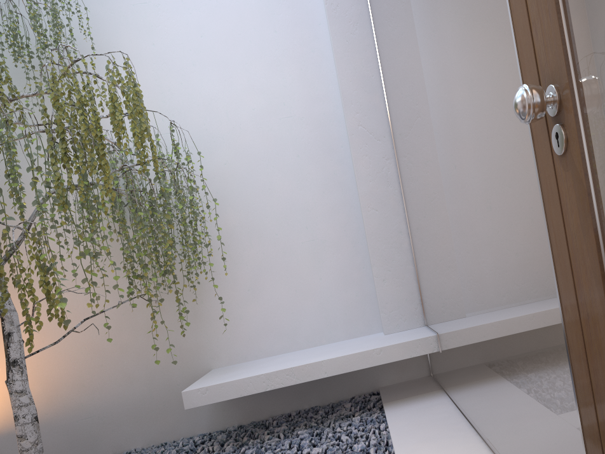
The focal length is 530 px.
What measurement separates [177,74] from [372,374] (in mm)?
2456

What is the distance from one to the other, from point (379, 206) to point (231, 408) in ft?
5.55

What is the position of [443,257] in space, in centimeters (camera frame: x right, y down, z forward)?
(65, 14, 246)

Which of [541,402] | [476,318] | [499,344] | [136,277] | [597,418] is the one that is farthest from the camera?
[136,277]

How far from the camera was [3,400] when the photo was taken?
3.98 metres

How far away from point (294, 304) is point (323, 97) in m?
1.47

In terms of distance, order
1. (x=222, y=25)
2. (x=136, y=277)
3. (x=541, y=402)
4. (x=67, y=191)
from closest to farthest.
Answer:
(x=541, y=402) → (x=67, y=191) → (x=136, y=277) → (x=222, y=25)

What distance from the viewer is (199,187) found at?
399 centimetres

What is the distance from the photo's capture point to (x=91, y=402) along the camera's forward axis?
12.9 ft

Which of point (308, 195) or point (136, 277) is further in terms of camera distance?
point (308, 195)

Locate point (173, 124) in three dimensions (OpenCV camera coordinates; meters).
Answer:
(-0.76, -0.62, 3.68)

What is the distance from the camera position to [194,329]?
3.91 m

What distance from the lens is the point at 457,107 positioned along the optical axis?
175 centimetres

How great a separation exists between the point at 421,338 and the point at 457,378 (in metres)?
0.50

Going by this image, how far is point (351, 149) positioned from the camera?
3736mm

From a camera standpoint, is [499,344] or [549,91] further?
[499,344]

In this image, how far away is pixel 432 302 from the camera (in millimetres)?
3092

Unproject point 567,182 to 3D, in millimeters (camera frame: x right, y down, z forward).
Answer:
(491, -91, 938)

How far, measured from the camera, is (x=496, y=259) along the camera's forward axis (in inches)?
61.0

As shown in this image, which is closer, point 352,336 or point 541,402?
point 541,402

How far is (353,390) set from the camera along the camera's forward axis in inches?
149

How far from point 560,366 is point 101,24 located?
153 inches

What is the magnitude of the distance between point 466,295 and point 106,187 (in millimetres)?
1794
